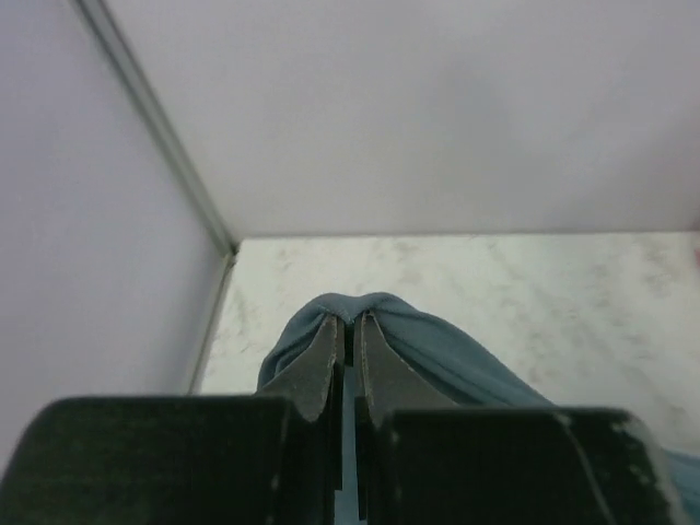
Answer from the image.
the spot at pixel [156, 149] z distance from camera:
660 millimeters
which nearer the spot at pixel [382, 109] vs the spot at pixel [594, 233]:
the spot at pixel [382, 109]
sensor-to-spot at pixel [291, 45] distance:
536 millimeters
the spot at pixel [415, 276] depth from viewpoint:
760 millimeters
